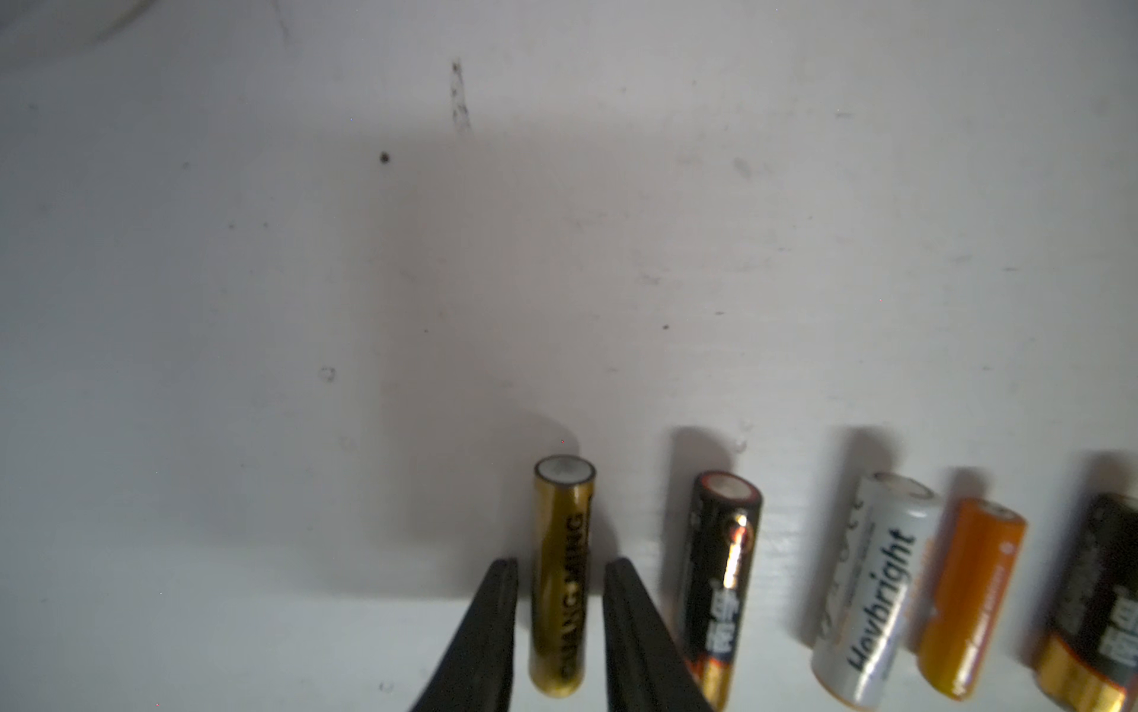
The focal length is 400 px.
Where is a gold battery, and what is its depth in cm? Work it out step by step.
Pixel: (564, 523)
Edge pixels: (534, 575), (586, 576)
Apparent size = sqrt((586 - 534)**2 + (576 - 575)**2) = 52 px
True size ~ 1.1 cm
Depth = focal length * true size / apparent size = 400 * 1.1 / 52 = 8.5 cm
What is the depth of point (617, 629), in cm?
7.8
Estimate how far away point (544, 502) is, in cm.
8.2
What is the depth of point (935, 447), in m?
0.091
